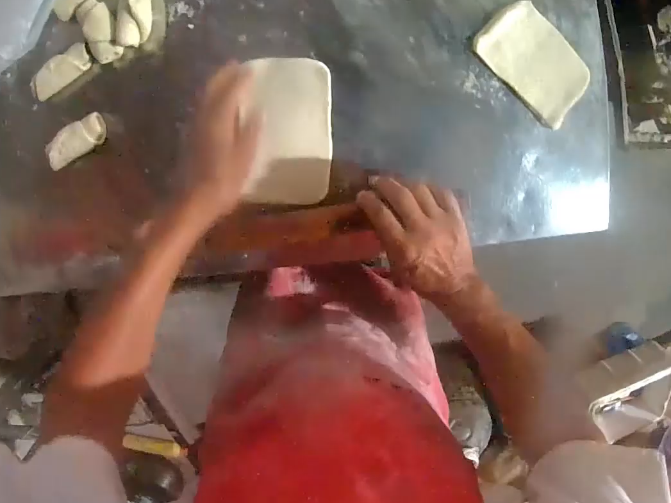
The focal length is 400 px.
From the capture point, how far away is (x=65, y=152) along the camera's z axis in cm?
41.0

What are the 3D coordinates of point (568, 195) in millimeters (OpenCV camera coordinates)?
(319, -78, 470)

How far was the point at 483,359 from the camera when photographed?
39.0cm

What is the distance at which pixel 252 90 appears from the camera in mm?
415

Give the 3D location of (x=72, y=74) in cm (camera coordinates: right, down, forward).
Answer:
(-35.6, -23.2, 39.9)

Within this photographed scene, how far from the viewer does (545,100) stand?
0.428m

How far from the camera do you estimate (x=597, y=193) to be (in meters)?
0.467

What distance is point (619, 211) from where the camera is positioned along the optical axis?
1.415 meters

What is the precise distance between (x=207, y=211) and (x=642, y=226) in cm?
189.2

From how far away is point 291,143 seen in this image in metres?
0.436

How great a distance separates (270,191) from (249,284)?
0.306 metres

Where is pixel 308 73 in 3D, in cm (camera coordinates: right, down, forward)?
(-3.3, -20.1, 41.4)

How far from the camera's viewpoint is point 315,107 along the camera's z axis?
42.7 centimetres

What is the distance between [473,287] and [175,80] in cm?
43.2

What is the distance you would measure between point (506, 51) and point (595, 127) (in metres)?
0.167

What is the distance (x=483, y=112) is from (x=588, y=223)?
0.229 metres

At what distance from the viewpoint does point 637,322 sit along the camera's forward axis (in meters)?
1.320
